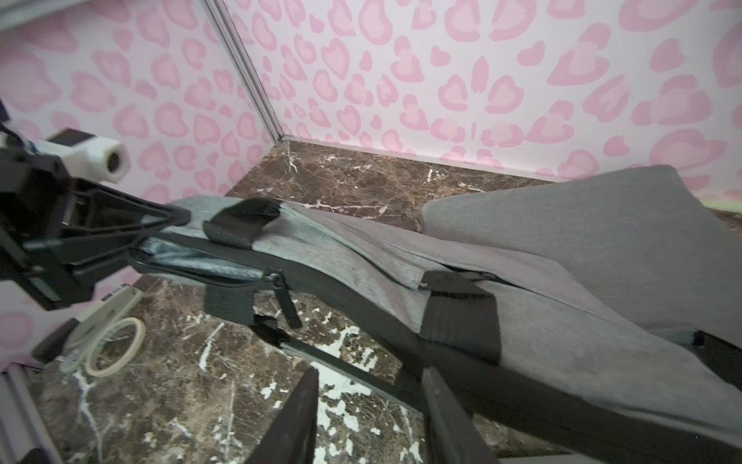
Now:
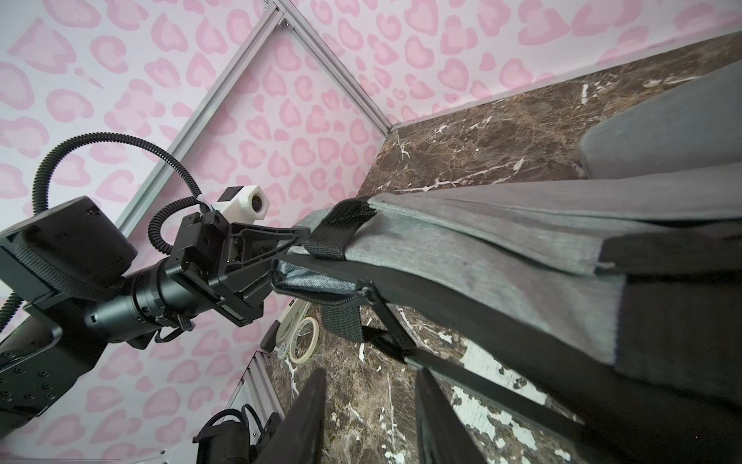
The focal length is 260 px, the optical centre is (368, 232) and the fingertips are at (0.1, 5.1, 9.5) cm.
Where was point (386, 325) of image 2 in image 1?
[278, 310]
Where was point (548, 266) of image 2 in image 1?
[397, 281]
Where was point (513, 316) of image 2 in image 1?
[377, 304]
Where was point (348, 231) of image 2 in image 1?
[254, 226]
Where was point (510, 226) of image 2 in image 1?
[380, 252]
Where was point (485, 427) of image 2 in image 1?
[322, 420]
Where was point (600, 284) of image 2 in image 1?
[420, 295]
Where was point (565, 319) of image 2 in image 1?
[402, 310]
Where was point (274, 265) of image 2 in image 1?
[138, 241]
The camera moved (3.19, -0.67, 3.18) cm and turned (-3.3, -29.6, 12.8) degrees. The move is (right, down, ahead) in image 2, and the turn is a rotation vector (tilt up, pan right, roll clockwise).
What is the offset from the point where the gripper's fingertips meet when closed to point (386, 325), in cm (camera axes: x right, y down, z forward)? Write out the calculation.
In image 1: (278, 310)
Lens distortion: small
Corrected for the turn = (278, 310) rotated by (3.3, 29.6, -12.8) degrees = (433, 294)
Disparity in x = 433 - 386 = 47 px
Pixels from centre = 433 - 368 = 65 px
Depth = (focal length · move right - pixels from centre · move ahead) / disparity = (260 · 3.19 - 65 · 3.18) / 47 = (829.4 - 206.7) / 47 = 622.7 / 47 = 13.2 cm
Right of the camera ≈ 0.9 cm
Down from the camera ≈ 4.4 cm
Offset = (right, down, depth) - fingertips = (0.9, 4.4, 13.2) - (0.1, 5.1, 9.5) = (0.8, -0.7, 3.7) cm
If I closed now, would that point be between the fingertips? no
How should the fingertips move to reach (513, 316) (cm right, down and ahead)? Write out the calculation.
In image 1: (377, 304)
Lens distortion: small
Corrected for the turn = (377, 304) rotated by (3.3, 29.6, -12.8) degrees = (544, 278)
Disparity in y = 278 - 316 = -38 px
Pixels from centre = 278 - 232 = 46 px
Depth = (focal length · move down - pixels from centre · move ahead) / disparity = (260 · (-0.67) - 46 · 3.18) / (-38) = (-174.2 - 146.28) / (-38) = -320.48 / (-38) = 8.4 cm
Right of the camera ≈ 4.7 cm
Down from the camera ≈ 2.5 cm
Offset = (right, down, depth) - fingertips = (4.7, 2.5, 8.4) - (0.1, 5.1, 9.5) = (4.6, -2.6, -1.1) cm
If I closed now, would that point be between the fingertips? no
